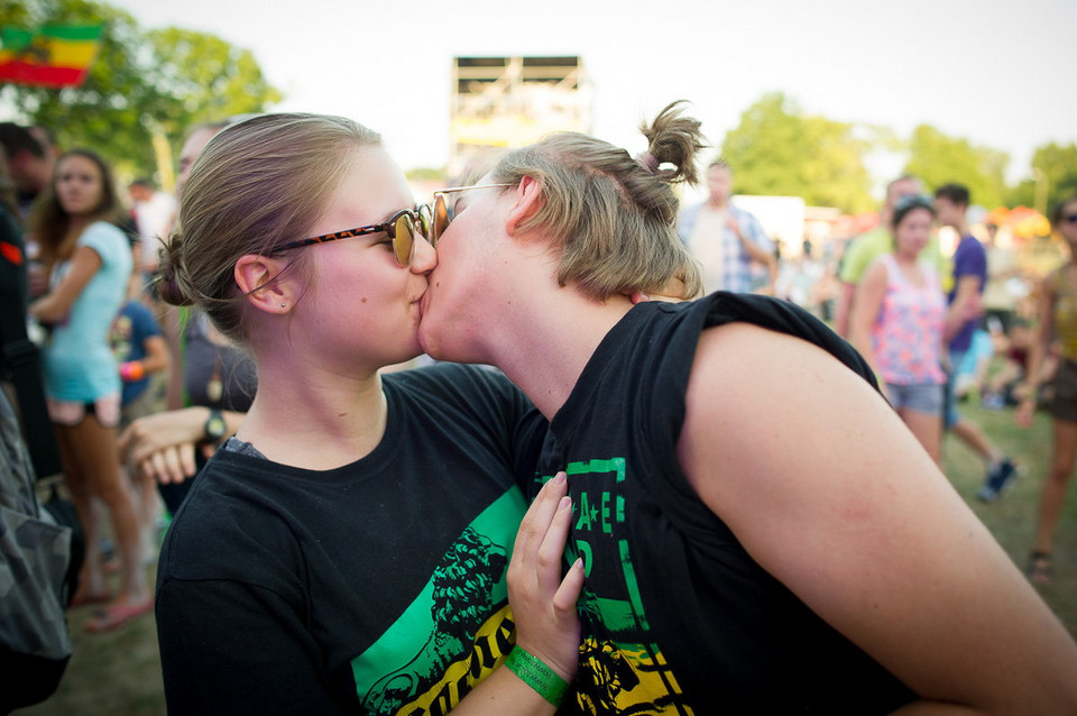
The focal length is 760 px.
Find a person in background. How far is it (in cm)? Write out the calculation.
Location: (90, 368)
Edges: (70, 153), (110, 627)
Apparent size = sqrt((110 - 70)^2 + (627 - 153)^2) = 476 px
True size ≈ 157.4 cm
Distance = focal length * true size / apparent size = 760 * 157.4 / 476 = 251.3 cm
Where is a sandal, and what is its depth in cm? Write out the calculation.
Location: (117, 616)
Edges: (85, 627), (153, 603)
Apparent size = sqrt((153 - 85)^2 + (627 - 603)^2) = 72 px
True size ≈ 23.4 cm
Distance = focal length * true size / apparent size = 760 * 23.4 / 72 = 247.0 cm
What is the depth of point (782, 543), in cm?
91.2
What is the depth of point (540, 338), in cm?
116.6
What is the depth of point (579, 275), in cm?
114.4
